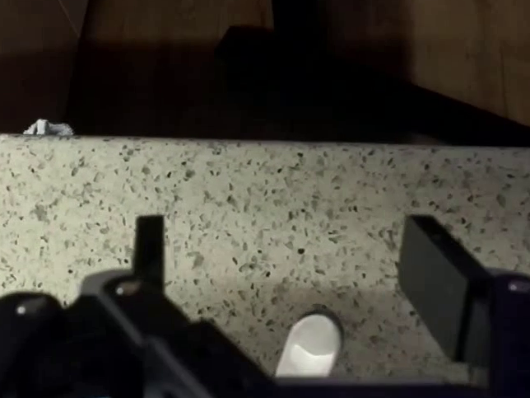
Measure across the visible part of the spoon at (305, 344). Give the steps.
True size ≈ 2.1 cm
Opposite edges: (286, 339), (338, 355)
Apparent size = √((338 − 286)² + (355 − 339)²) = 54 px
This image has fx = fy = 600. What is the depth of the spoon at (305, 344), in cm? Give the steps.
Distance = focal length × true size / apparent size = 600 × 2.1 / 54 = 23.3 cm
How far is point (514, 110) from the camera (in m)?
1.135
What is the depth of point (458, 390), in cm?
9.6
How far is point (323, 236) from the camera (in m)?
0.264
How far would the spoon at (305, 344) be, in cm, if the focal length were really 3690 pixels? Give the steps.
Distance = focal length × true size / apparent size = 3690 × 2.1 / 54 = 143.5 cm
